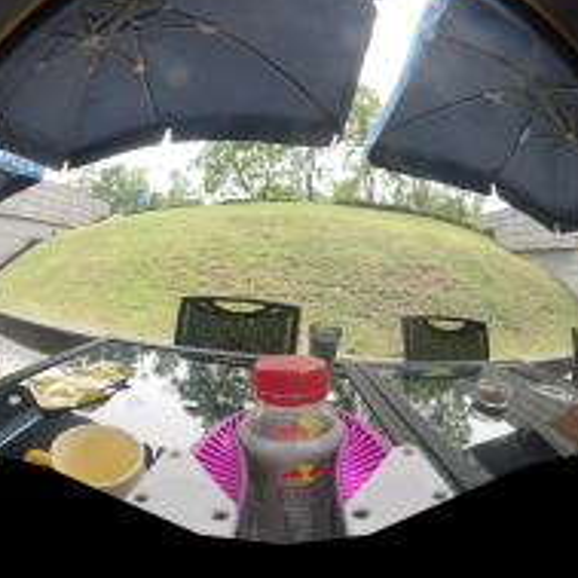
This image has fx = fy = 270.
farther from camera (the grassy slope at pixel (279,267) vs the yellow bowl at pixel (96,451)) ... the grassy slope
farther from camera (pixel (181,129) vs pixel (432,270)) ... pixel (432,270)
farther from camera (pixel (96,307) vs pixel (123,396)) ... pixel (96,307)
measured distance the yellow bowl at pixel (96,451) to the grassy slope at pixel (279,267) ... 3.60 metres
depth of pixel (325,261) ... 3.90 metres
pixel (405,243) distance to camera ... 4.44 metres
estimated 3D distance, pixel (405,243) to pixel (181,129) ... 4.05 metres
